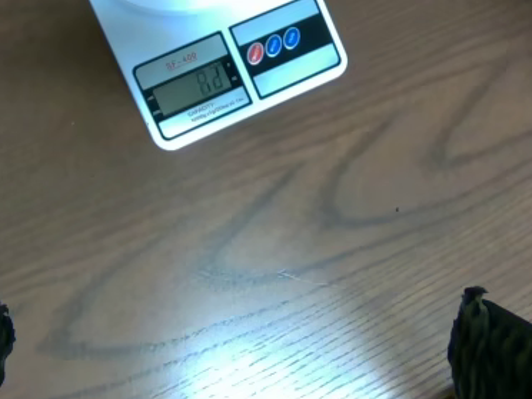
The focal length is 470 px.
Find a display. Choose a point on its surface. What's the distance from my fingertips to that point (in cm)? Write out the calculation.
Where the fingertips would meet: pixel (231, 325), depth ≈ 9.5 cm
Display: pixel (205, 82), depth ≈ 32.3 cm
Ahead = object depth − fingertip depth = 32.3 − 9.5 = 22.8 cm
Right of the fingertips ≈ -2.0 cm
Down from the fingertips ≈ -8.8 cm
Straight-line distance = √(ahead² + right² + down²) = √(22.8² + (-2.0)² + (-8.8)²) = 24.5 cm
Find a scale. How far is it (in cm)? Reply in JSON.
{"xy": [226, 46], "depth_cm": 32.5}
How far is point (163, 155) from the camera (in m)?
0.332
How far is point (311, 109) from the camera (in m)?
0.347
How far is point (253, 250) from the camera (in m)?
0.332
